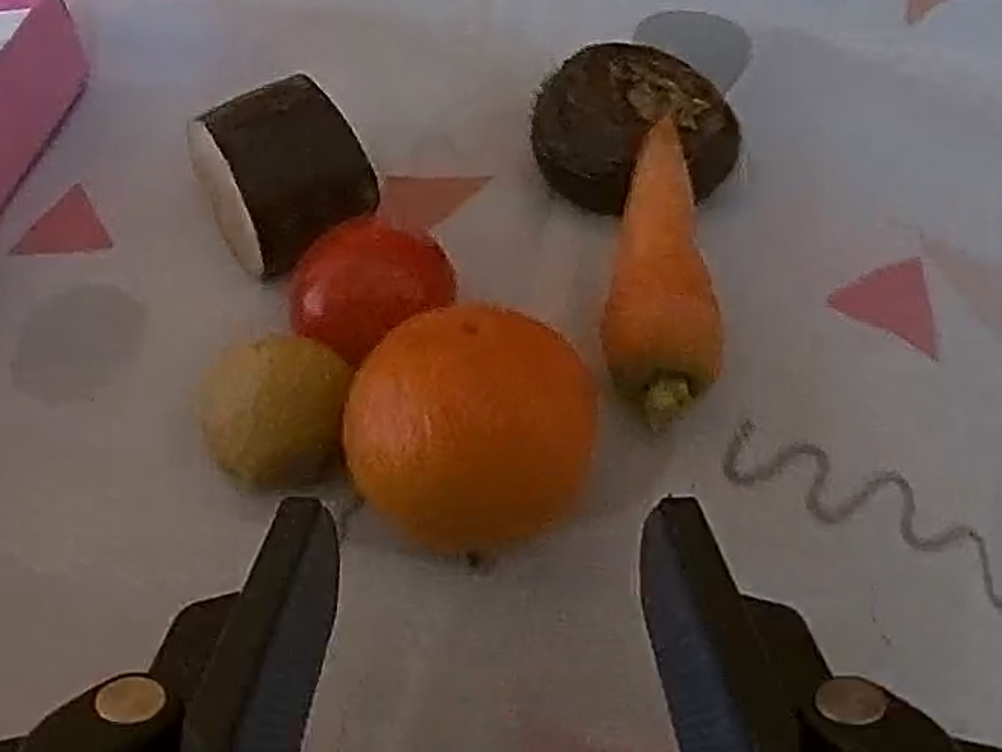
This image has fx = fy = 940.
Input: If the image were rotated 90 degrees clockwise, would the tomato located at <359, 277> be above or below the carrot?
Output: above
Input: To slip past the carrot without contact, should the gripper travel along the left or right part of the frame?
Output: left
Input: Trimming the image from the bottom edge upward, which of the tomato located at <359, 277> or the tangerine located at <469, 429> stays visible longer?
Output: the tomato
